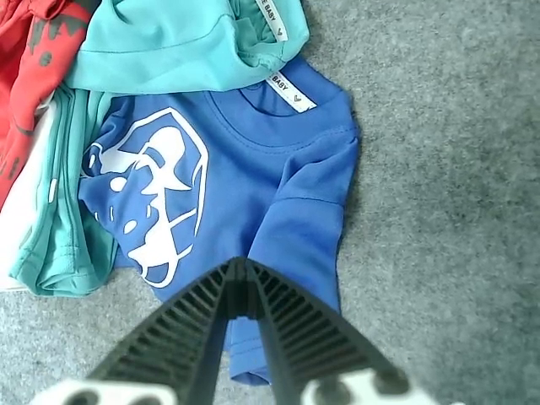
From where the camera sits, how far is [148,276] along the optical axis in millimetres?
247

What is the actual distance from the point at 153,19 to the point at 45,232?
152 millimetres

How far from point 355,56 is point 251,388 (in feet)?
0.71

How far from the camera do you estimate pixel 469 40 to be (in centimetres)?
21.5

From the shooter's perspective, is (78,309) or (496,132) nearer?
(496,132)

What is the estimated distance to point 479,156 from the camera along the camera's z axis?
0.685 feet

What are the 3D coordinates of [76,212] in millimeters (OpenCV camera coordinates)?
(-130, 6, 259)

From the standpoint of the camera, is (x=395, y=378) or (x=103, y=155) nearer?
(x=395, y=378)

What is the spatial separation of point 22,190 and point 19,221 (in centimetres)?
2.1

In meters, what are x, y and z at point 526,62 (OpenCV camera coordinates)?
(0.139, -0.075, 0.204)

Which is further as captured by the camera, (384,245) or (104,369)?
(384,245)

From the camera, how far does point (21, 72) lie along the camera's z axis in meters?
0.26

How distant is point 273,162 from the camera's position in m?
0.25

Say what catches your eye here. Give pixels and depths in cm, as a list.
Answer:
- blue printed cotton shirt (252, 173): 23.9 cm

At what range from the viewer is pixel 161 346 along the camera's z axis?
8.9 centimetres

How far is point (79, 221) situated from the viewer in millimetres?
260

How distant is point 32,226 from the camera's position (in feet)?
0.82

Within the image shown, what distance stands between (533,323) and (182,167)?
0.22m
